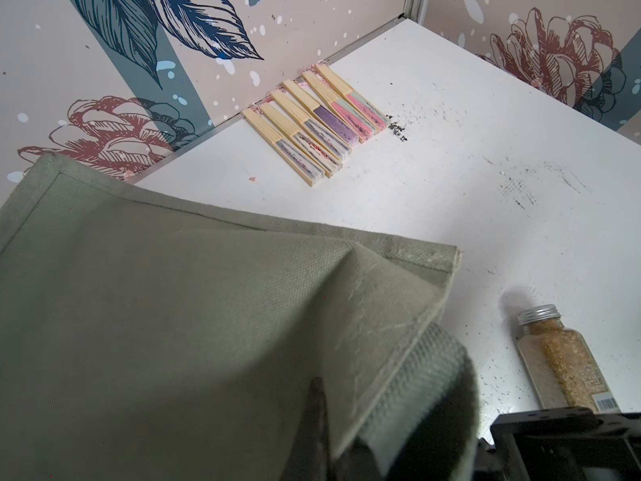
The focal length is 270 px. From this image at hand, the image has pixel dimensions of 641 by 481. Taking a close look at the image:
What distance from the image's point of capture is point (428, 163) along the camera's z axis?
449 mm

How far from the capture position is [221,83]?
490 mm

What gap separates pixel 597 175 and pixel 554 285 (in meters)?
0.222

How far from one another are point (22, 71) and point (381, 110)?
50.4 centimetres

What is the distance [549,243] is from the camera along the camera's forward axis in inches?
14.93

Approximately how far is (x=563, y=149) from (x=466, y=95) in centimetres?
18.9

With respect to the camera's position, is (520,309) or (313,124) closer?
(520,309)

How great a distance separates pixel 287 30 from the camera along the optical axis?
50.7 centimetres

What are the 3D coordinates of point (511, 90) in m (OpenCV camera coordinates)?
(0.379, -0.278, 0.518)

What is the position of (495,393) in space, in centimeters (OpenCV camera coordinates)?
(20.1, 16.3, 30.6)

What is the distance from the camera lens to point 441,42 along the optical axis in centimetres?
59.2

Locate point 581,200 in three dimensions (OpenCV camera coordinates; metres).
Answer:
(0.408, -0.059, 0.408)

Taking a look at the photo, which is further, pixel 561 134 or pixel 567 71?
pixel 567 71

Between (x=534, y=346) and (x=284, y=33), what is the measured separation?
0.607 metres

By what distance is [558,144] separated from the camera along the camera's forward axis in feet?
1.498

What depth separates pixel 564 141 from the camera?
1.508 ft

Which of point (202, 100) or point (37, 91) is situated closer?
point (37, 91)

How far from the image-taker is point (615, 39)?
17.14 inches

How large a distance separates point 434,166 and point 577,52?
360mm

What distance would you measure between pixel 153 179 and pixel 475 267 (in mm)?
515

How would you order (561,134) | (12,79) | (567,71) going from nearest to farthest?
(12,79)
(561,134)
(567,71)

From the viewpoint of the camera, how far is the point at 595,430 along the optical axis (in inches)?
5.69

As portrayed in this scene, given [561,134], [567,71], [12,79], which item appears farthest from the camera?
[567,71]
